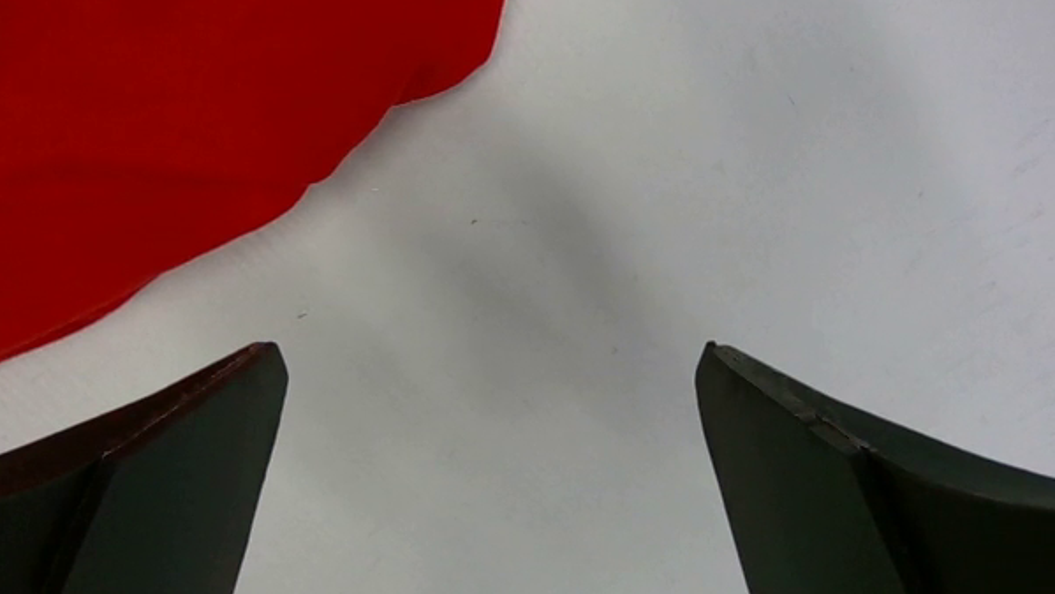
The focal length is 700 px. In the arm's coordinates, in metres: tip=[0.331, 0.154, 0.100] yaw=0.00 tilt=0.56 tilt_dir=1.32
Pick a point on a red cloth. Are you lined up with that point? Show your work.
Red cloth: at (177, 23)
Where the gripper would land: (445, 234)
Gap right in the picture ≈ -0.078 m
Gap up in the picture ≈ 0.071 m
Picture right, in the arm's axes = (cos(yaw), sin(yaw)) = (cos(0.00), sin(0.00)) = (1.000, 0.000)
Picture up, in the arm's axes = (-sin(yaw), cos(yaw)) = (0.000, 1.000)
Move = gap right * picture right + gap up * picture up = -0.078 * (1.000, 0.000) + 0.071 * (0.000, 1.000) = (-0.078, 0.071) m
Goal = tip + move = (0.331, 0.154) + (-0.078, 0.071) = (0.253, 0.225) m
Length of the move = sqrt((-0.078)^2 + 0.071^2) = 0.105 m
Lined up (within 0.02 m)? 0.105 >= 0.02, so no
